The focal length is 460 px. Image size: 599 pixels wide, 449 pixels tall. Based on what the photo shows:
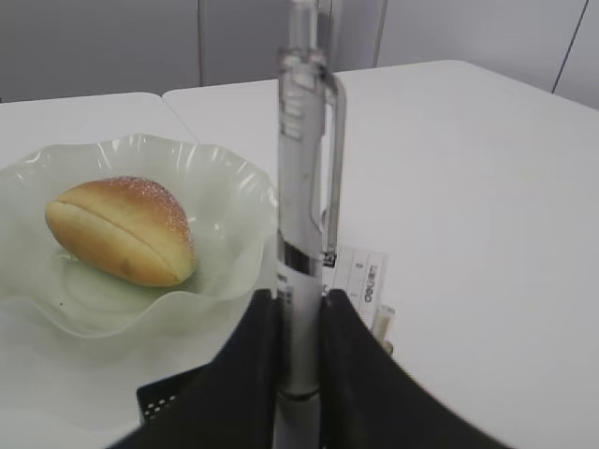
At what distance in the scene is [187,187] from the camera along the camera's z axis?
0.391m

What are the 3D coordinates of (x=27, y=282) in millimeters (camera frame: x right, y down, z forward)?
(-183, 50, 309)

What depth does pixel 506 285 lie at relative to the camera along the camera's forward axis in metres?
0.358

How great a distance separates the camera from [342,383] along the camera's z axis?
7.7 cm

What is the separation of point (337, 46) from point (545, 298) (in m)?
1.153

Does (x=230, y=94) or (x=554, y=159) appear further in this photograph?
(x=230, y=94)

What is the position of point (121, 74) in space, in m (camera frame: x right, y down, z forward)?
(-0.410, -0.302, 1.054)

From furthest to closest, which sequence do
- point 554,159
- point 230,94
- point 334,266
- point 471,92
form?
point 471,92 → point 230,94 → point 554,159 → point 334,266

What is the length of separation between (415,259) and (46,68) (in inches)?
37.63

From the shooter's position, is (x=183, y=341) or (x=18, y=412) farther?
(x=183, y=341)

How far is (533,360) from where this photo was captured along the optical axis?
11.68 inches

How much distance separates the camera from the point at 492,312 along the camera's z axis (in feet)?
1.085

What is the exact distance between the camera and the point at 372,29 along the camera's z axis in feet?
3.977

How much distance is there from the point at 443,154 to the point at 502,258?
19.6cm

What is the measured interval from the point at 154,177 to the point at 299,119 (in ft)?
1.030

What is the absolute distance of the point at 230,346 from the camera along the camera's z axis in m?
0.089

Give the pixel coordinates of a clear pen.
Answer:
(304, 215)

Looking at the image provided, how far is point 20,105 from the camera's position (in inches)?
23.18
